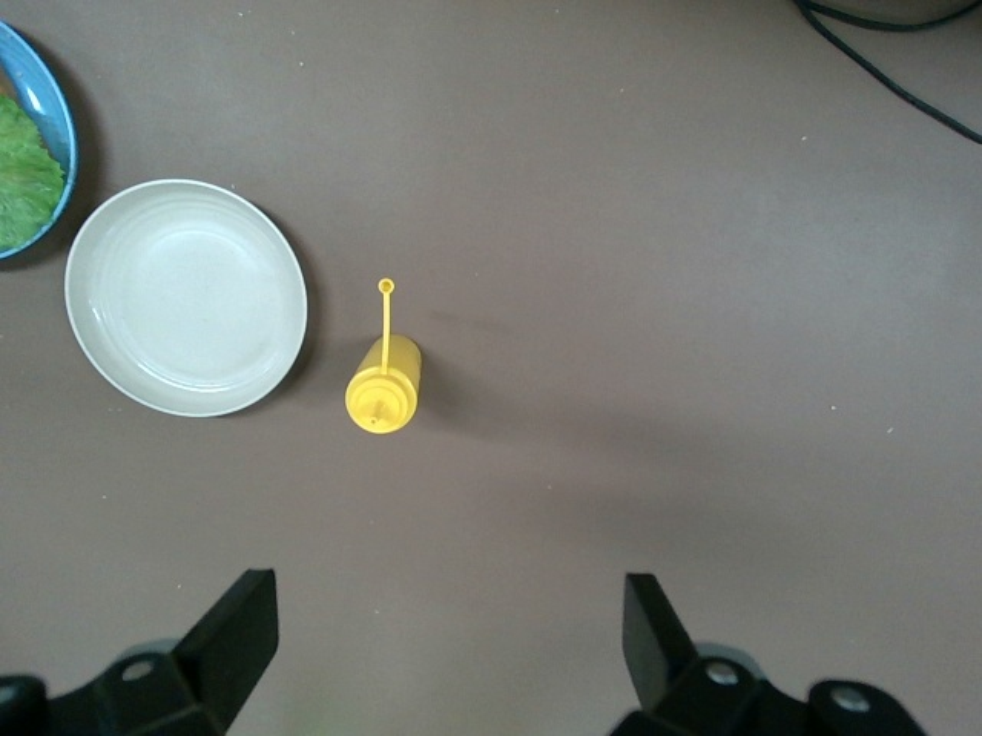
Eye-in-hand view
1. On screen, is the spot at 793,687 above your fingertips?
no
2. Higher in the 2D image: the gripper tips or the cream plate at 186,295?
the cream plate at 186,295
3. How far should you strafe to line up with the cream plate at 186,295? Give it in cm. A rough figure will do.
left by 25
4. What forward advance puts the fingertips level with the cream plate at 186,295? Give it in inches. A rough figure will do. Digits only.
14
